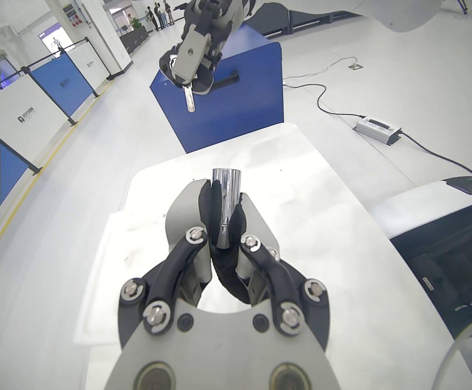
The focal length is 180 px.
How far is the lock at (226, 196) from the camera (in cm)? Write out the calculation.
Physical size ≈ 5.0 cm
Endpoints: (226, 168), (226, 248)
Size in pixels = 248 − 168 = 80 px
Distance = focal length × physical size ÷ size in pixels = 180 × 5.0 ÷ 80 = 11.2 cm
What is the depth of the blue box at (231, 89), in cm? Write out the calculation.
Physical size ≈ 41.1 cm
Endpoints: (169, 123), (281, 62)
Size in pixels = √((281 − 169)² + (123 − 62)²) = 128 px
Distance = focal length × physical size ÷ size in pixels = 180 × 41.1 ÷ 128 = 57.8 cm
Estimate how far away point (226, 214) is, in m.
0.11
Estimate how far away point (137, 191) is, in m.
0.59
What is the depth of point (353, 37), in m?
2.48
